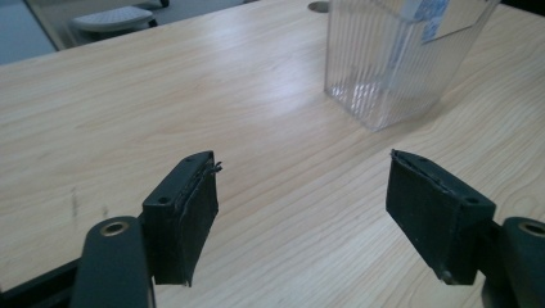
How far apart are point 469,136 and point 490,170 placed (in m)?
0.040

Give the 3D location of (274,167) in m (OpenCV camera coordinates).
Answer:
(0.001, 0.011, 0.239)

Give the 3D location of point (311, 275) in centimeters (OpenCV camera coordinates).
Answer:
(2.5, 7.8, 17.9)

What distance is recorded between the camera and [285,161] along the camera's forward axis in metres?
0.244

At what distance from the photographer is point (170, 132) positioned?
26.9cm

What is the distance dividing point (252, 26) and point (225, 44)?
65 mm

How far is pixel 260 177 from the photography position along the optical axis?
232mm

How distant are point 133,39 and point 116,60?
5.9 centimetres

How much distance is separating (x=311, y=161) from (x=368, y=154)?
0.051 m

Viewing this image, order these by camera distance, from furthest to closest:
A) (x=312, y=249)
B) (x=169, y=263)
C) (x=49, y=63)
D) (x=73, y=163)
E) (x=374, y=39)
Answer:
(x=49, y=63) > (x=73, y=163) > (x=374, y=39) > (x=312, y=249) > (x=169, y=263)

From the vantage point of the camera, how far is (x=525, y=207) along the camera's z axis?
20.9cm

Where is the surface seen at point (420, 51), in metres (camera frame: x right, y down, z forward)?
(0.116, -0.080, 0.217)

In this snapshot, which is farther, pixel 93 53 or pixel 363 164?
pixel 93 53

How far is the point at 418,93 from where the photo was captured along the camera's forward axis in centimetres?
25.9

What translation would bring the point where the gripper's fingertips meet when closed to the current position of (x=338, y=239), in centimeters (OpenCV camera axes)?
(3.7, 5.2, 8.1)

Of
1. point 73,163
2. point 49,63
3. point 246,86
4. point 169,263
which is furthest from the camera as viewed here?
point 49,63

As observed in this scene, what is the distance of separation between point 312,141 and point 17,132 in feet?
0.956

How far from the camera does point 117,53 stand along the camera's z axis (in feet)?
1.231

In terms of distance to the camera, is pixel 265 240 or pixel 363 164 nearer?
pixel 265 240

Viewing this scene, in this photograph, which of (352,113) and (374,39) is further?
(352,113)

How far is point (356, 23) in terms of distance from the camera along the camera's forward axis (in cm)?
23.0

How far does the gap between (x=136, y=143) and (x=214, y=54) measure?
0.550ft

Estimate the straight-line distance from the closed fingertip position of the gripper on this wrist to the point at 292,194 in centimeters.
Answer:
11.0

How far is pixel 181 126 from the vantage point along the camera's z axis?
0.275 meters

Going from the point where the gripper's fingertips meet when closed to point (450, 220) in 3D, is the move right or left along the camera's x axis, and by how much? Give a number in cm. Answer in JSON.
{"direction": "right", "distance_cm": 3.6}

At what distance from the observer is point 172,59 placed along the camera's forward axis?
36.0cm

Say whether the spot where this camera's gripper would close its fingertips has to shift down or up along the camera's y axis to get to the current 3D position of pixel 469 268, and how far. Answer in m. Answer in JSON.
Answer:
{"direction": "down", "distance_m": 0.022}
